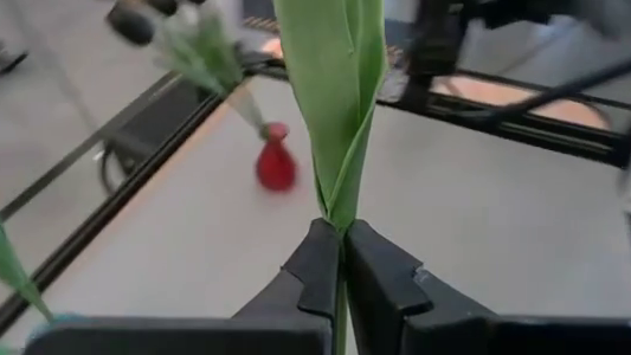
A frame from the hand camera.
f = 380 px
The distance between the camera and the surface at (474, 143) comes out to 69.5 centimetres.
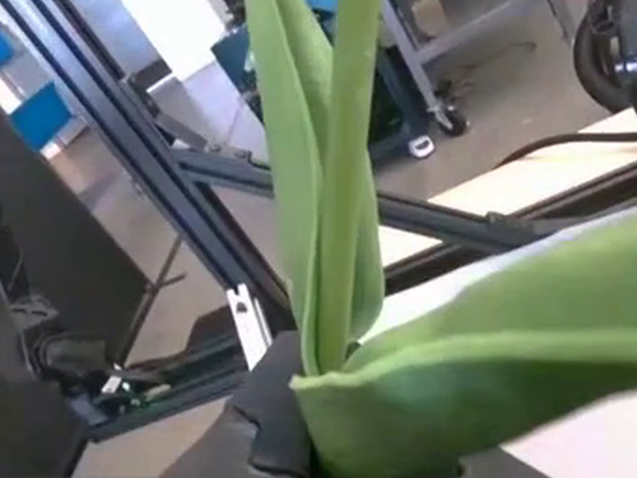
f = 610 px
The distance between the camera and the surface at (344, 351) comes out to 9.0 centimetres.
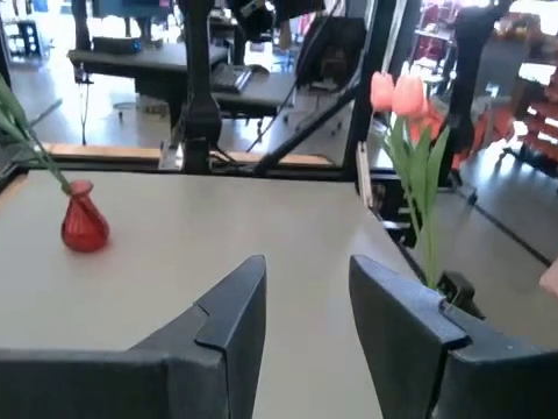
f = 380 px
The distance between the camera and the surface at (41, 151) comes out to 49.3 centimetres.
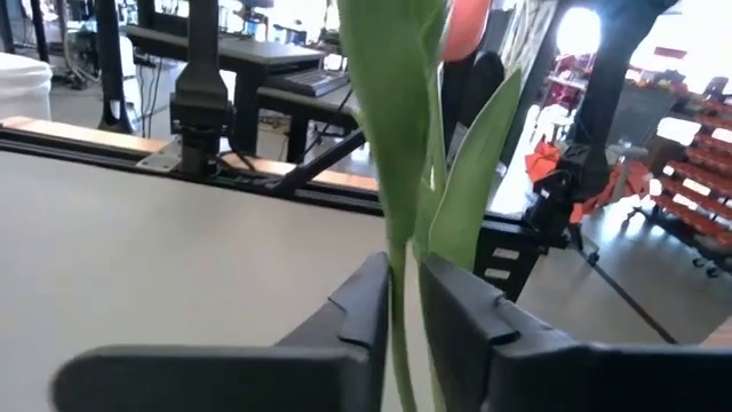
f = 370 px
The distance between the camera and the surface at (583, 335) comes out to 181.1 centimetres.
